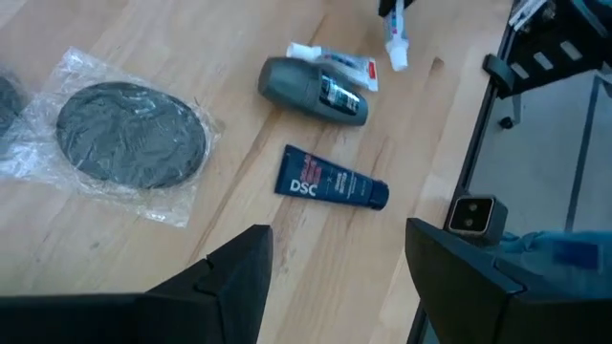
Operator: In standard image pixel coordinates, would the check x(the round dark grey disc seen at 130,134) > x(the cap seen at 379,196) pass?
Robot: no
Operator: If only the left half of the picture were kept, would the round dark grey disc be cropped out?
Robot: no
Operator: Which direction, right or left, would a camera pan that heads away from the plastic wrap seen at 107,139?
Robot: right
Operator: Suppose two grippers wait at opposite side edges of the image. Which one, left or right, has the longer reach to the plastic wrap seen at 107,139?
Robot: right
